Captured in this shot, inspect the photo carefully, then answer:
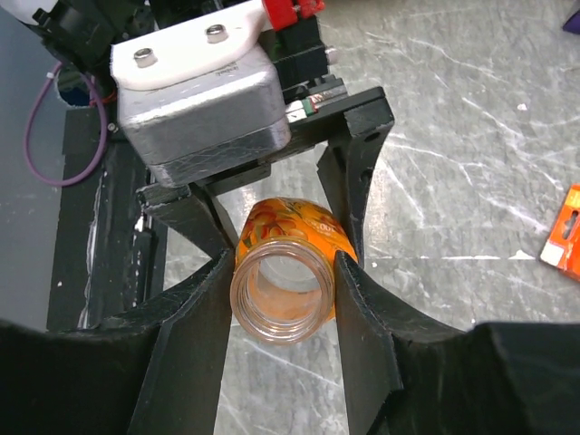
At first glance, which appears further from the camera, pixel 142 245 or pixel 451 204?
pixel 142 245

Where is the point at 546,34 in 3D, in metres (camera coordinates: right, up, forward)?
(0.307, 0.222, 0.433)

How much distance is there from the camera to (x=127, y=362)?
5.6 cm

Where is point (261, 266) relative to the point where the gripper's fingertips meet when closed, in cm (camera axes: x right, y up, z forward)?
(-1.0, -0.3, 0.2)

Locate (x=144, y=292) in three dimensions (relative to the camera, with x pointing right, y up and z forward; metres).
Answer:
(-0.191, -0.096, 0.446)

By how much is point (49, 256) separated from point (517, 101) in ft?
2.029

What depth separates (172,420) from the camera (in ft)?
0.258

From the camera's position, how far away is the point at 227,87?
0.091 metres

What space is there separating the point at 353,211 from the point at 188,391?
0.450ft

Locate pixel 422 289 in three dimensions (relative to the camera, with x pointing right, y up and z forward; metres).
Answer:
(0.142, -0.083, 0.400)

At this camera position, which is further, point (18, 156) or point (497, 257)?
point (18, 156)

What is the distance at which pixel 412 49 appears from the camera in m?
0.451

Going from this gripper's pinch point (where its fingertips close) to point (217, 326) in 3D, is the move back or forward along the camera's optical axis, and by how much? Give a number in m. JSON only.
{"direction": "back", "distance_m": 0.036}

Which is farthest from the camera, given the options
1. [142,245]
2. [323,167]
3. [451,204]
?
[142,245]

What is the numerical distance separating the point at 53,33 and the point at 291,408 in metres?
0.465

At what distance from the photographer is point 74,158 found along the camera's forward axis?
0.478 meters

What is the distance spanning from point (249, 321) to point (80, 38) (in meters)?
0.387

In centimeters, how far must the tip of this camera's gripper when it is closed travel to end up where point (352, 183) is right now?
6.2

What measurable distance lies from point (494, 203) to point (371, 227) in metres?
0.143

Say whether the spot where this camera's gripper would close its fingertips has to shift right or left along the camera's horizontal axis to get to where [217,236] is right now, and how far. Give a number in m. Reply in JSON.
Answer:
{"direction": "left", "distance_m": 0.036}

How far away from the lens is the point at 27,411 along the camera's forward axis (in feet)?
0.133

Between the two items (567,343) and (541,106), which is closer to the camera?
(567,343)

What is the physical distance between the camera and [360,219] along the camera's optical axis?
0.208 m

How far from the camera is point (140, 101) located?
0.317 ft

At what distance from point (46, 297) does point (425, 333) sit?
52.2 centimetres

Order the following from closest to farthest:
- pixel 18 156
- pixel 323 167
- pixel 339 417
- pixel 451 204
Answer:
1. pixel 323 167
2. pixel 339 417
3. pixel 451 204
4. pixel 18 156

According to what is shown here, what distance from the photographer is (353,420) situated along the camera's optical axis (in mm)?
96
